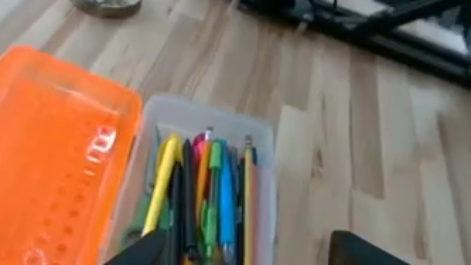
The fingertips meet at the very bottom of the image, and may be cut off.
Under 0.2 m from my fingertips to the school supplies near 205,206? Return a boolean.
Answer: false
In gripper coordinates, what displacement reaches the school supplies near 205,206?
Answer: left: 0.019 m; down: 0.107 m; forward: 0.274 m
